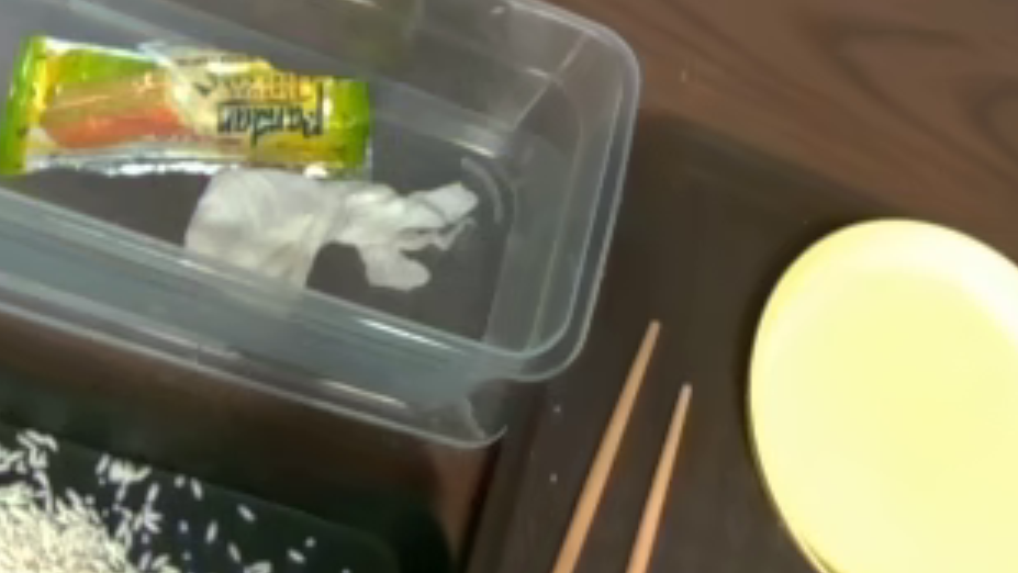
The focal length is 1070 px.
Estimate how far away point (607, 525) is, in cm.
41.6
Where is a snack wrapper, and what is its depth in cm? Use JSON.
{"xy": [123, 110], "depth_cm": 40.2}
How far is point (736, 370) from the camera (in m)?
0.458
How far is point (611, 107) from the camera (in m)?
0.370
